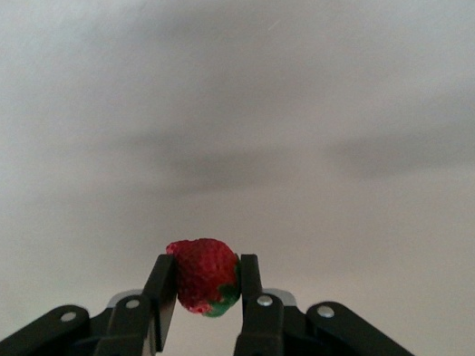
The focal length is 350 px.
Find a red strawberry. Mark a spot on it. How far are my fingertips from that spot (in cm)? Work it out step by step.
Where the fingertips would meet: at (207, 272), depth ~ 16.4 cm
Red strawberry: at (208, 287), depth ~ 14.3 cm
Forward = object depth - fingertip depth = 14.3 - 16.4 = -2.1 cm
Right of the fingertips ~ 0.2 cm
Down from the fingertips ~ -0.1 cm
Distance = sqrt(forward**2 + right**2 + down**2) = sqrt((-2.1)**2 + 0.2**2 + (-0.1)**2) = 2.1 cm
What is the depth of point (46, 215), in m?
0.35
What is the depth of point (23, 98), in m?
0.29
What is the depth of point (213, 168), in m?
0.28
